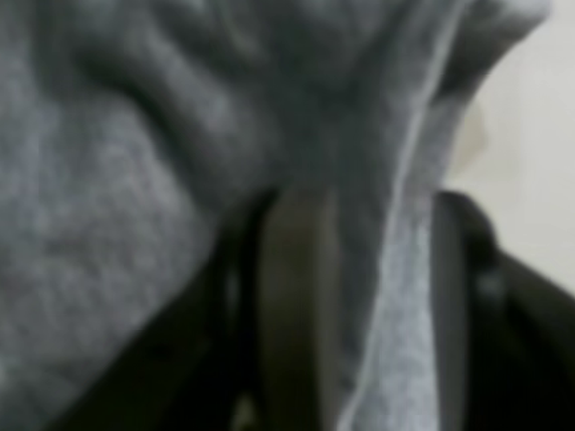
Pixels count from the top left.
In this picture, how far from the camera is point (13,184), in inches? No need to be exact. 6 in.
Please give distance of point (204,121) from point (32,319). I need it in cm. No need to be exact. 5 cm.
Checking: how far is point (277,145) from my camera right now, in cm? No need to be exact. 15 cm.
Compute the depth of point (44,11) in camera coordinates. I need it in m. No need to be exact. 0.16 m.
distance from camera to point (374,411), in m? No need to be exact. 0.14 m.
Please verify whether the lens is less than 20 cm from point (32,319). Yes.
